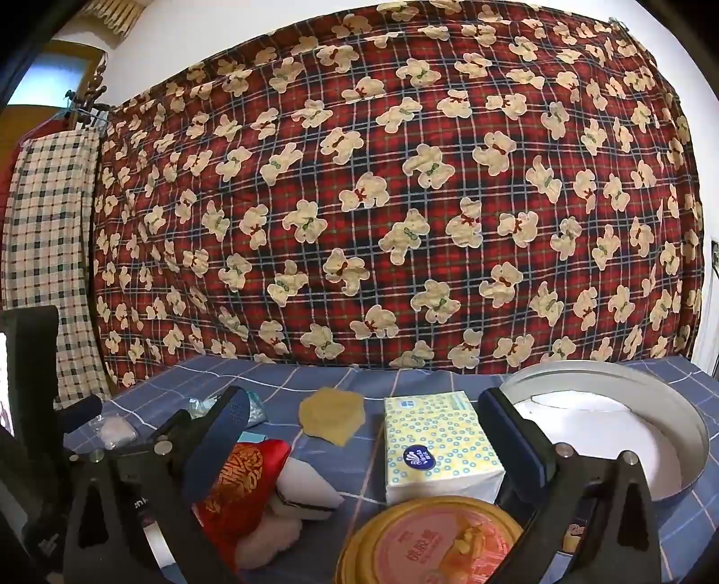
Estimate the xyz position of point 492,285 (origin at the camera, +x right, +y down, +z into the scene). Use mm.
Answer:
(203, -37, 398)

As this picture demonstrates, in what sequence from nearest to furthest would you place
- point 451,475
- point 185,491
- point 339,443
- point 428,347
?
point 185,491
point 451,475
point 339,443
point 428,347

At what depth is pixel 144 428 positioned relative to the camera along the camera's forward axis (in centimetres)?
26.2

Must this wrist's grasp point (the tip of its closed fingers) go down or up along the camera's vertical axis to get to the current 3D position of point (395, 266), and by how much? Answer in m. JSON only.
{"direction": "up", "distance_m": 0.102}

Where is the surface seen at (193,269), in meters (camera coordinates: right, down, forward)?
(-0.342, -0.081, 0.478)

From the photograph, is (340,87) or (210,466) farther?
(340,87)

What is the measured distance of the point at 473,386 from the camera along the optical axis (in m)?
0.39

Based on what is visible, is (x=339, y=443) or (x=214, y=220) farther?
(x=214, y=220)

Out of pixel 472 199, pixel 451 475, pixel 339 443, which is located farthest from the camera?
pixel 472 199

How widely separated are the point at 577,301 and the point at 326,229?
0.45 meters

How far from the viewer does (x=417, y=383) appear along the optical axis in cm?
41.3

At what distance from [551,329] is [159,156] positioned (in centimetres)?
90.7

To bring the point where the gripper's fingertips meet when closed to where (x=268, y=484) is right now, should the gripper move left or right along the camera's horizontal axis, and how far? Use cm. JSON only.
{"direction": "left", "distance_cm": 6.4}

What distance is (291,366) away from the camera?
0.49 metres

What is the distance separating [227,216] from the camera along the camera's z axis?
1.451 ft

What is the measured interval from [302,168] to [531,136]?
37.9cm

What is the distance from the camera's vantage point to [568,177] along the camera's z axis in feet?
1.08

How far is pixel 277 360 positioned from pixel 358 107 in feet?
1.62

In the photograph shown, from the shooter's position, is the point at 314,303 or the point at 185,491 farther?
the point at 314,303

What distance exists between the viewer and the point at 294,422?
32.0 centimetres

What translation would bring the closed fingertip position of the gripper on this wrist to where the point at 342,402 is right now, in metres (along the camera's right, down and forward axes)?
(-0.024, 0.070, 0.174)

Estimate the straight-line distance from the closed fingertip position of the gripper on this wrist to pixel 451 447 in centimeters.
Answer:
12.0

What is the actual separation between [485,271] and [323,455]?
0.34 meters

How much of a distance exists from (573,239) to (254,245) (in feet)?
1.79

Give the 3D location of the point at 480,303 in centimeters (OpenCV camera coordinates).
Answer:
(18.6, -1.0, 40.8)

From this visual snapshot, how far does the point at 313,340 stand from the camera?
0.47 meters

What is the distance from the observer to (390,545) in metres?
0.11
